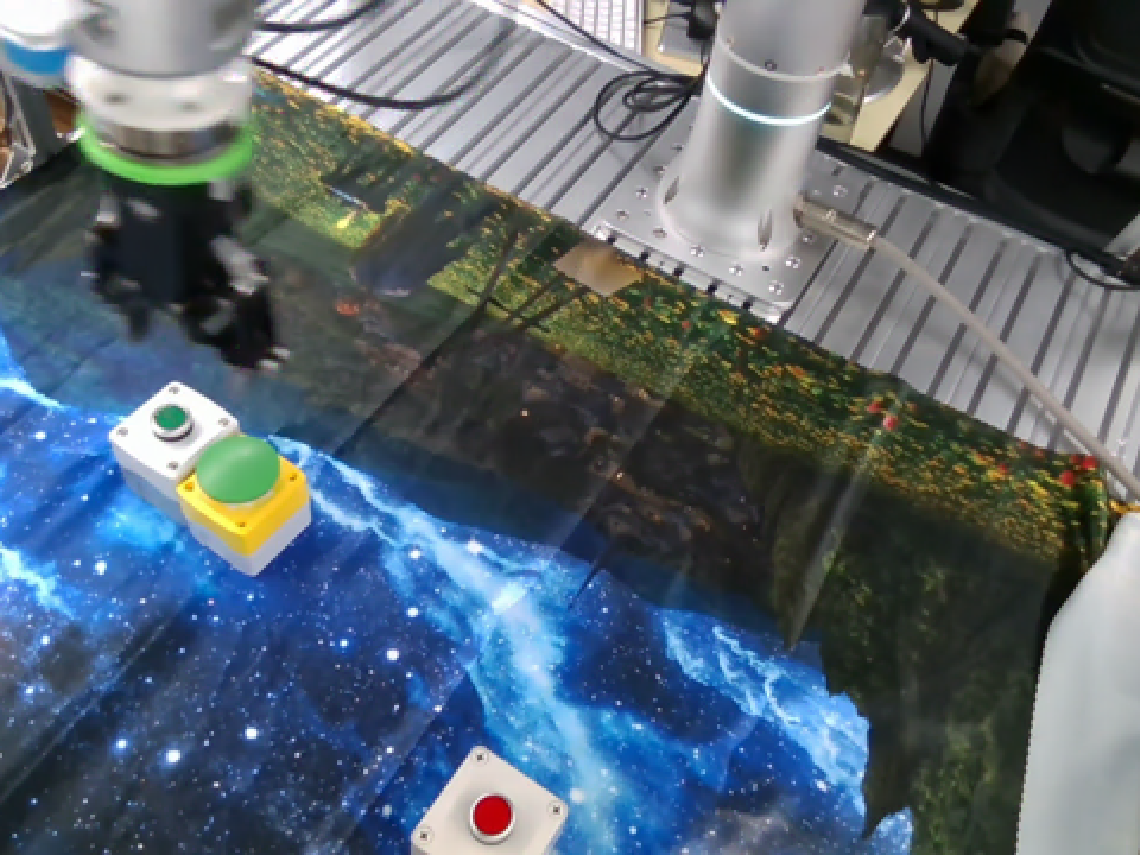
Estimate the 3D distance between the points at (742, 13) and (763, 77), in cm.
5.9
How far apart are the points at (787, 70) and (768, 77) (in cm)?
1.8
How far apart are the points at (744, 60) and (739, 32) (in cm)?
2.5
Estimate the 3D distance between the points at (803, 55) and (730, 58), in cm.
7.1
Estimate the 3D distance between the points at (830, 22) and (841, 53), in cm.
4.8
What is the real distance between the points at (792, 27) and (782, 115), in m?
0.09
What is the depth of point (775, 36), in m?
0.95
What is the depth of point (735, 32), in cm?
98.0
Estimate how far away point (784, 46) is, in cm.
95.6
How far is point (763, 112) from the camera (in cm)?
101.3
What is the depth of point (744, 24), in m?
0.97
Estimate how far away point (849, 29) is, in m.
0.96
